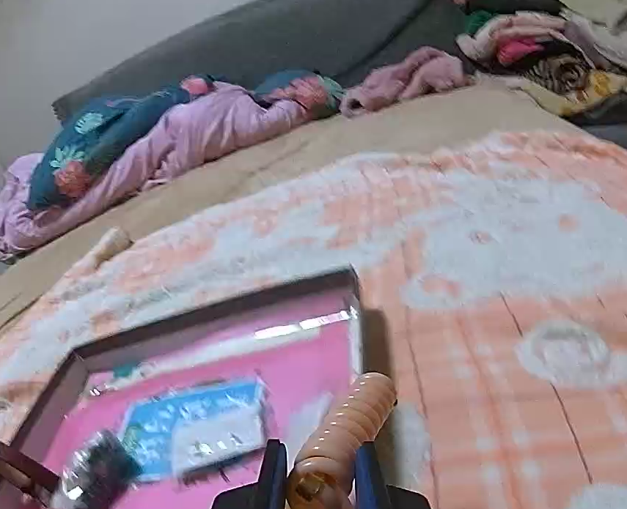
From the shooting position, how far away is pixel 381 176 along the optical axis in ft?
2.29

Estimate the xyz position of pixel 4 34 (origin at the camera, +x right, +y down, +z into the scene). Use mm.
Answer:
(-1908, -1516, 2101)

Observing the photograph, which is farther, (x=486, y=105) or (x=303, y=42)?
(x=303, y=42)

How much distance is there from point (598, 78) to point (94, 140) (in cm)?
176.3

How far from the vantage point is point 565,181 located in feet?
1.55

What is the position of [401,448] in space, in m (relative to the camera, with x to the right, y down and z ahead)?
(0.048, 0.104, 0.224)

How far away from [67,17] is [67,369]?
255.5cm

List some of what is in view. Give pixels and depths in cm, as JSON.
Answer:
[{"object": "box", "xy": [32, 431], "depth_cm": 32.2}, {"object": "printed card", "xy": [198, 423], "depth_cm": 28.0}, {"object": "small dark bag", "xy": [98, 477], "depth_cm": 25.0}, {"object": "peach ribbed hair clip", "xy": [349, 420], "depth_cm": 13.2}]

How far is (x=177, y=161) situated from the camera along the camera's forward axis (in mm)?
1512

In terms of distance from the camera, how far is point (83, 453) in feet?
0.84

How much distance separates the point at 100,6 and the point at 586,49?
2.32m

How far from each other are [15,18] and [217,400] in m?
2.98

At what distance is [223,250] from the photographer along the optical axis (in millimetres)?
625

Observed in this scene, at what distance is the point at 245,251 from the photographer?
0.59 metres

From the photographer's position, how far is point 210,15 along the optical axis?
6.707 ft

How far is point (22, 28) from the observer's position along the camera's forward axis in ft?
6.84

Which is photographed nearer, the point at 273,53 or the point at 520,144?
the point at 520,144

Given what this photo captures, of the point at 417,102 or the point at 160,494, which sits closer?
the point at 160,494
